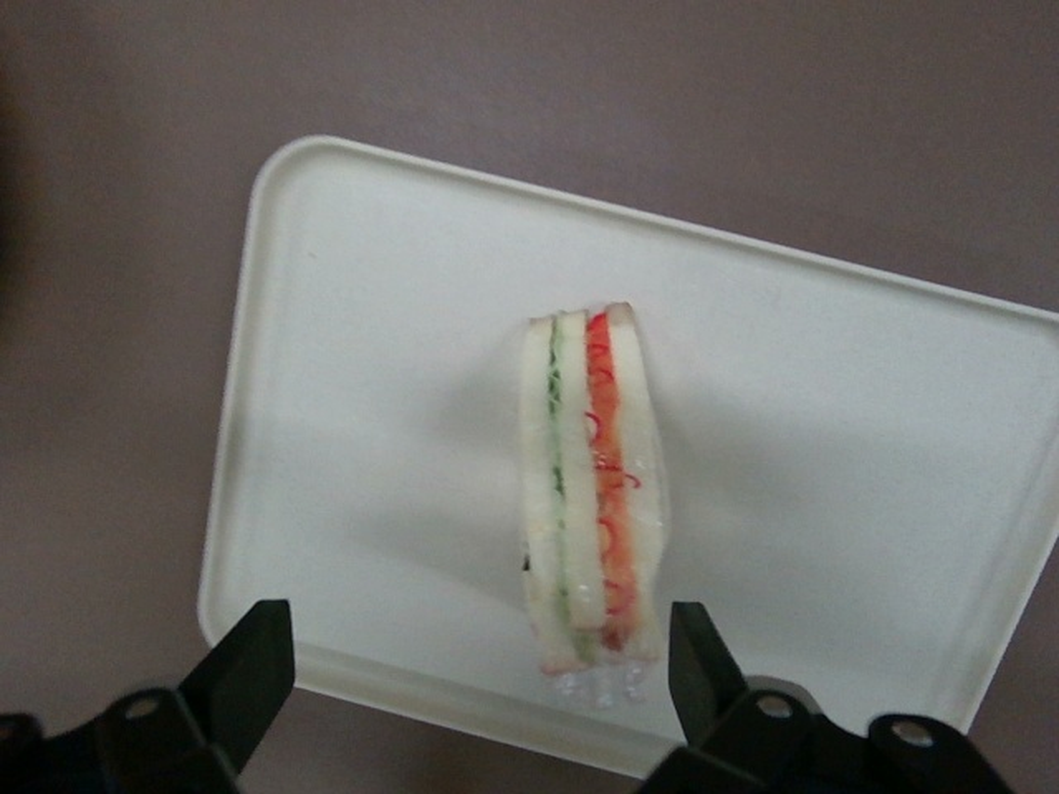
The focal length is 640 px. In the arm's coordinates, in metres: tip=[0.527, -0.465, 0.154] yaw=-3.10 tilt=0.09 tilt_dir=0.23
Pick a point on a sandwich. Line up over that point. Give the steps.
Sandwich: at (588, 480)
Going straight down, the gripper lands at: (515, 519)
Error right in the image: about 0.026 m
Error up in the image: about 0.012 m
Image right, in the arm's axes = (cos(yaw), sin(yaw)) = (cos(-3.10), sin(-3.10)) = (-0.999, -0.042)
Image up, in the arm's axes = (-sin(yaw), cos(yaw)) = (0.042, -0.999)
Move = error right * image right + error up * image up = 0.026 * (-0.999, -0.042) + 0.012 * (0.042, -0.999) = (-0.025, -0.013) m
New position = tip + move = (0.527, -0.465) + (-0.025, -0.013) = (0.502, -0.478) m
Length of the move = sqrt((-0.025)^2 + (-0.013)^2) = 0.028 m
Lined up to begin with (within 0.02 m)? 0.028 >= 0.02, so no
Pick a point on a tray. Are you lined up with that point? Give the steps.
Tray: at (364, 414)
Going straight down, the gripper lands at: (515, 519)
Error right in the image: about -0.080 m
Error up in the image: about 0.022 m
Image right, in the arm's axes = (cos(yaw), sin(yaw)) = (cos(-3.10), sin(-3.10)) = (-0.999, -0.042)
Image up, in the arm's axes = (-sin(yaw), cos(yaw)) = (0.042, -0.999)
Move = error right * image right + error up * image up = -0.080 * (-0.999, -0.042) + 0.022 * (0.042, -0.999) = (0.081, -0.019) m
New position = tip + move = (0.527, -0.465) + (0.081, -0.019) = (0.608, -0.484) m
Length of the move = sqrt(0.081^2 + (-0.019)^2) = 0.083 m
Lined up (within 0.02 m)? 0.083 >= 0.02, so no
